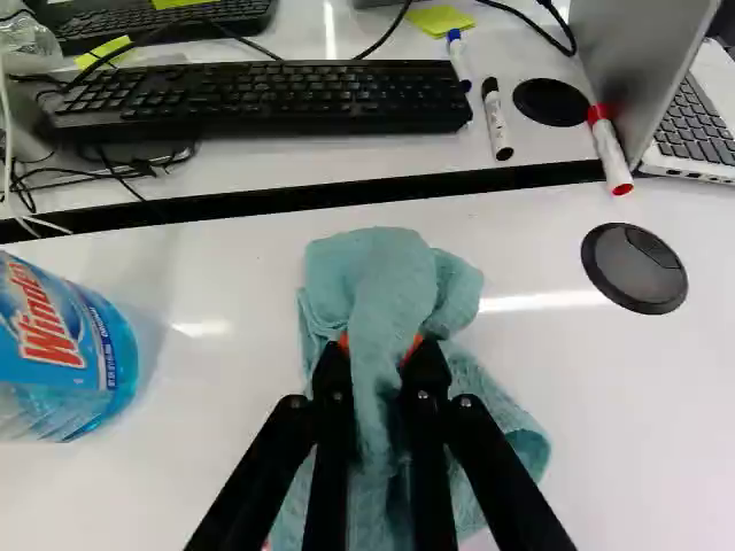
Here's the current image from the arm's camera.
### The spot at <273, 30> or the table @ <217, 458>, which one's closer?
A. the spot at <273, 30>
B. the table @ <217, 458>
B.

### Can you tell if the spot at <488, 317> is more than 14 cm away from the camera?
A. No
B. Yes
B.

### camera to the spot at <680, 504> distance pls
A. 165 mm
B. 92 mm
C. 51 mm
A.

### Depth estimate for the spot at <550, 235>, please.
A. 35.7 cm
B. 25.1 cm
B.

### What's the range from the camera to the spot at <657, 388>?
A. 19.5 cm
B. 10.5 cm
A.

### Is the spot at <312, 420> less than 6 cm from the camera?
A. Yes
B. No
B.

